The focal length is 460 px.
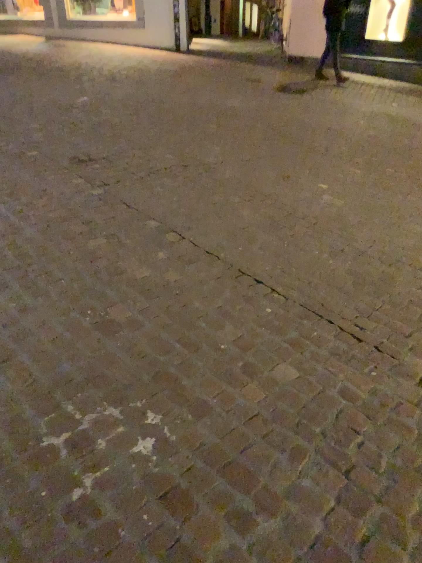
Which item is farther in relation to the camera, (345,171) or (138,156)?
(345,171)

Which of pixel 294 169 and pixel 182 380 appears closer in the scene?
pixel 182 380

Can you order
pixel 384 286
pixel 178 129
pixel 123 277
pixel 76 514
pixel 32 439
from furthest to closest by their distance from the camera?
pixel 178 129 → pixel 384 286 → pixel 123 277 → pixel 32 439 → pixel 76 514

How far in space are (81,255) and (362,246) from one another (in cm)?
179

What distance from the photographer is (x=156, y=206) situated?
3230mm

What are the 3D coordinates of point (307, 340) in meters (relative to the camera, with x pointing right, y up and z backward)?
(0.44, -0.30, -2.11)

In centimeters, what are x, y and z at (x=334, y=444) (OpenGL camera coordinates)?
(43, -58, -160)

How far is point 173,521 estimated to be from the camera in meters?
1.31

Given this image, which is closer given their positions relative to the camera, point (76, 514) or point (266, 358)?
point (76, 514)

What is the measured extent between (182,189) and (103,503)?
2.61 m

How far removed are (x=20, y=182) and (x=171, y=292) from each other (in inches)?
68.7

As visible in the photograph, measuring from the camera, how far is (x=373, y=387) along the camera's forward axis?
1.87 metres

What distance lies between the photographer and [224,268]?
2.61m

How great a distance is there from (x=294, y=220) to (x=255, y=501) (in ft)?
7.49

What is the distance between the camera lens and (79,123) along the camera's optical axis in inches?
182

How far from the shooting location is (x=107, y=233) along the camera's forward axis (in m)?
2.81

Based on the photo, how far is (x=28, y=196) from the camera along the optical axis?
3.18 meters

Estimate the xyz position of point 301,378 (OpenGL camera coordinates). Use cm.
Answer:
(37, -42, -188)

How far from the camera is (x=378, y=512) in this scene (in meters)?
1.39

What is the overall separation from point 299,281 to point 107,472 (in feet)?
4.96

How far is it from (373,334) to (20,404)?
155 centimetres

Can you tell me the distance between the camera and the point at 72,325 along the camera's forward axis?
6.64 ft

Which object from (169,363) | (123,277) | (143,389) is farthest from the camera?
(123,277)
